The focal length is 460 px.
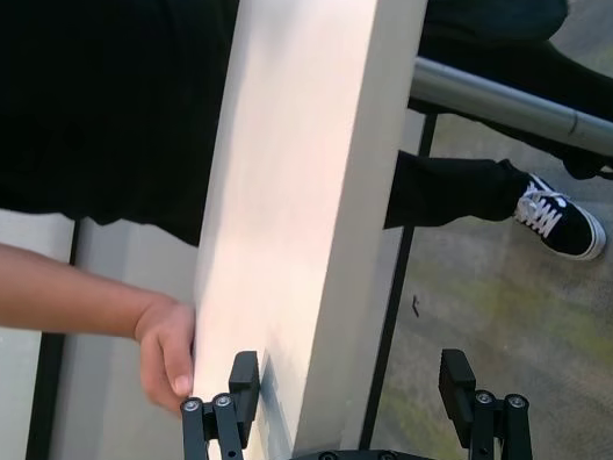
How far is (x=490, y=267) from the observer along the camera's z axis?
3.796ft

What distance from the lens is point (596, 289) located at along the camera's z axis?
87.4cm

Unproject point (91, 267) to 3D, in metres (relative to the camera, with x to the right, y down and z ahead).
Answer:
(-0.569, 0.100, 1.214)

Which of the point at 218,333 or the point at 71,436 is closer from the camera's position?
the point at 218,333

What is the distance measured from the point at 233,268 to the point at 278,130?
9.5 cm

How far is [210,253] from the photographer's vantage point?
1.293 ft

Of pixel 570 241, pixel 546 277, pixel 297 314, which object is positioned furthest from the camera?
pixel 546 277

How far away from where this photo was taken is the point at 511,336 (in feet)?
3.468

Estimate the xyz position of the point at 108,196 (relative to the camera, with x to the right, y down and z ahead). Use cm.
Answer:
(-24.9, -4.1, 58.2)

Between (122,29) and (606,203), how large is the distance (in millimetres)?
898

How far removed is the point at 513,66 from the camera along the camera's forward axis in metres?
0.562

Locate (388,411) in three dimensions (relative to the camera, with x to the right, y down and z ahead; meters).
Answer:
(0.276, 0.612, 1.499)

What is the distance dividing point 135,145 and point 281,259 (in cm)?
43.4

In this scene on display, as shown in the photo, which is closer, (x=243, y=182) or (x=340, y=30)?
(x=340, y=30)

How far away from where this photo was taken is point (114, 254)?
1228 millimetres

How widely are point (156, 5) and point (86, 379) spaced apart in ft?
3.488

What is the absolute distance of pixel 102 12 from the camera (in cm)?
49.8

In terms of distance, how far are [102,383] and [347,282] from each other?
132.8cm

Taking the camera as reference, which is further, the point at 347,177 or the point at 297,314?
the point at 297,314

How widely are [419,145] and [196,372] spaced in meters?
1.281

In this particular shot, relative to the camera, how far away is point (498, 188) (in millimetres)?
924

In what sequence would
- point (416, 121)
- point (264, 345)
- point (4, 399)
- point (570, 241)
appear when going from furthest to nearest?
point (416, 121) → point (4, 399) → point (570, 241) → point (264, 345)

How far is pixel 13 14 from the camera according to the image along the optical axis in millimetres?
456
